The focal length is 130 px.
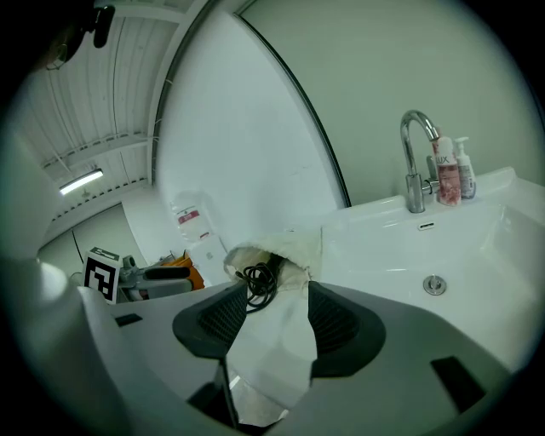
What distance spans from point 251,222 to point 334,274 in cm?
59.0

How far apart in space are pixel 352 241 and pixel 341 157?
36.8cm

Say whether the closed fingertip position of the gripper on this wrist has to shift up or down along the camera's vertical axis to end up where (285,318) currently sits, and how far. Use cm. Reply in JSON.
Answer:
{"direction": "down", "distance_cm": 13.0}

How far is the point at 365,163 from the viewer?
44.1 cm

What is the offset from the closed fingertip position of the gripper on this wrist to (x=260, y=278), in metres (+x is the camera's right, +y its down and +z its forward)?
(-0.023, 0.090, 0.174)

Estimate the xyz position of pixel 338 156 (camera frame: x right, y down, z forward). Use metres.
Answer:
(0.287, -0.268, 0.497)

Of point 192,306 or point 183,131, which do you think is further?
point 183,131

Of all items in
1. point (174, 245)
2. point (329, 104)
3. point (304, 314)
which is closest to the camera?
point (304, 314)

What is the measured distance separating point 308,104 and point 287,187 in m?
0.421

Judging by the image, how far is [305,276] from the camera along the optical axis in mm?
257

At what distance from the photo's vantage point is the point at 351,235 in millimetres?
370

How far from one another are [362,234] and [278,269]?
27.4 centimetres

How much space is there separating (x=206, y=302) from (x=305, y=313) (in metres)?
0.201

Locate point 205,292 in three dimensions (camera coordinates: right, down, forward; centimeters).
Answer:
(-4.8, 5.4, 7.8)

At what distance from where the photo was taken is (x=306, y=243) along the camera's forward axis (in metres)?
0.306

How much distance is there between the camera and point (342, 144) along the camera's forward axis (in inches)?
18.41

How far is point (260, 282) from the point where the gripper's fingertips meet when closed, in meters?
0.189

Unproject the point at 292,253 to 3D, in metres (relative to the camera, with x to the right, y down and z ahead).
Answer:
(0.043, 0.079, 0.274)

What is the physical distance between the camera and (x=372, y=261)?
0.306 m

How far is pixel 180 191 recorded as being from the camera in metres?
1.487

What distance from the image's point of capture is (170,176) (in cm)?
160.4

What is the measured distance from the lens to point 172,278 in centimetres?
18.7

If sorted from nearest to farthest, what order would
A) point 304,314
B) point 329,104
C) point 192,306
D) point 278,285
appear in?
1. point 192,306
2. point 304,314
3. point 278,285
4. point 329,104

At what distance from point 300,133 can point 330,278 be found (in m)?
0.485

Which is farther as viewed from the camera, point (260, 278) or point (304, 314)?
point (260, 278)

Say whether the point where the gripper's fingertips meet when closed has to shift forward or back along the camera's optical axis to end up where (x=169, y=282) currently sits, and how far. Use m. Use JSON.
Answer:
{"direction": "forward", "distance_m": 0.064}

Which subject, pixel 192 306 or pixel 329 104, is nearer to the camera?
pixel 192 306
